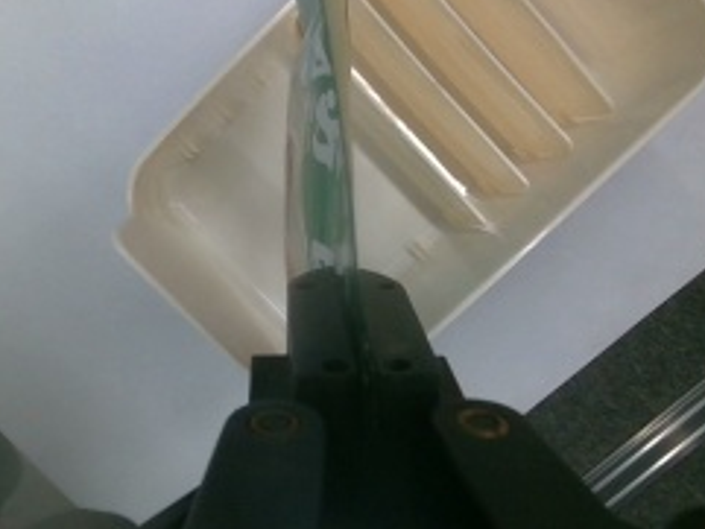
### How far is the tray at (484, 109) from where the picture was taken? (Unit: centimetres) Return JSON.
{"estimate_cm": 32.5}

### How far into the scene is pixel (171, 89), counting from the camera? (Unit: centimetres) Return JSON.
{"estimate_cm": 32.9}

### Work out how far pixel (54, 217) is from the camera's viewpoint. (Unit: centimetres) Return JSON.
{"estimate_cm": 33.3}

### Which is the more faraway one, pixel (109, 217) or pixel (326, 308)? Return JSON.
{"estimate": "pixel (109, 217)"}

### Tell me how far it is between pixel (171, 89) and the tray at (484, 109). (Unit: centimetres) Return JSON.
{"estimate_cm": 16.0}

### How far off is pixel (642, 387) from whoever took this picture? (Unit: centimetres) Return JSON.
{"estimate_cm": 118.8}

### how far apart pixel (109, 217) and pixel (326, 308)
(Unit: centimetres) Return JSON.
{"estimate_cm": 26.1}

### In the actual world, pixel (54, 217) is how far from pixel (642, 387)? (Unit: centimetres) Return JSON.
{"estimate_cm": 111.8}

